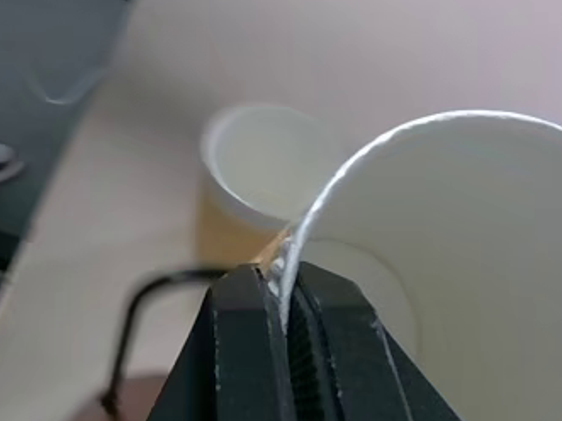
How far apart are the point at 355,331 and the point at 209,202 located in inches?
10.29

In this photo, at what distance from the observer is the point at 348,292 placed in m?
0.079

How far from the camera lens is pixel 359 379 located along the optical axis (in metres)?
0.067

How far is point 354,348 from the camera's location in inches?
2.78

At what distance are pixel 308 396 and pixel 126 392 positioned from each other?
261 millimetres

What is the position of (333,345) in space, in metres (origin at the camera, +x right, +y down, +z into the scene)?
(0.005, 0.014, 0.071)

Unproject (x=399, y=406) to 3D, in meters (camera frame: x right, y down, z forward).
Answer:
(0.011, 0.019, 0.065)

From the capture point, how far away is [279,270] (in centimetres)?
8.5

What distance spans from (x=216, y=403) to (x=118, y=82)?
16.00 inches

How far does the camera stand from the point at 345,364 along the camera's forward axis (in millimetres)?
69

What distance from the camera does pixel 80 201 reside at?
1.240 feet

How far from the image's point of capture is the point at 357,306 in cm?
7.7

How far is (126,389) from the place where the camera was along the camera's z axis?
31.2 centimetres

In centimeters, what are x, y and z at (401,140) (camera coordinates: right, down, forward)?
(1.7, -1.0, 9.9)

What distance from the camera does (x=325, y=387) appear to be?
68 millimetres

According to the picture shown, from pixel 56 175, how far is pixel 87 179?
0.060 feet

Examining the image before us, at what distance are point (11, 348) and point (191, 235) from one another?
11.9cm
